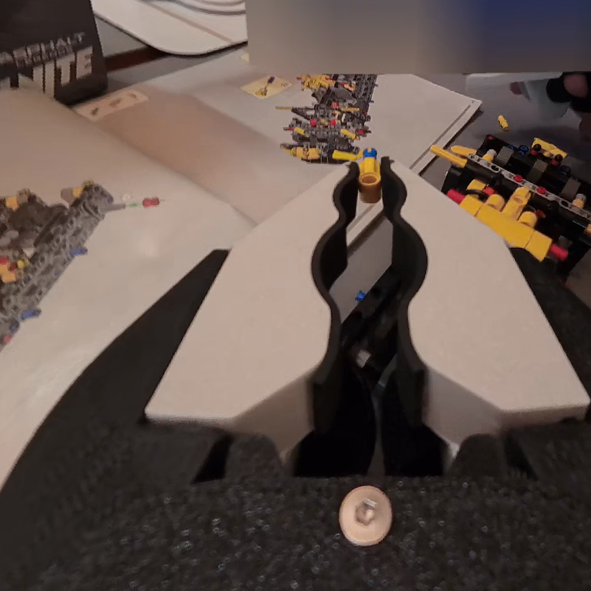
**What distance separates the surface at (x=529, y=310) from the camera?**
about 3.0 in

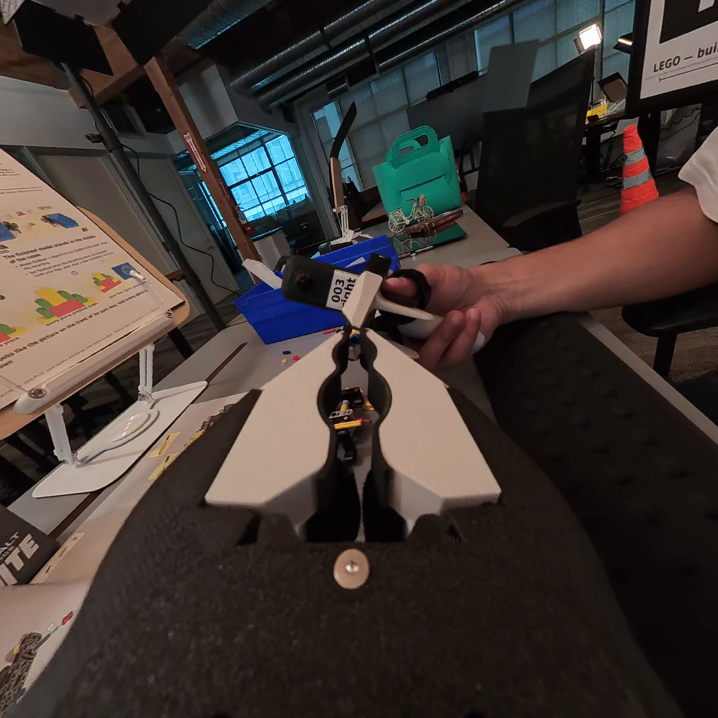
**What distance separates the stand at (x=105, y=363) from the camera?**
about 14.8 in

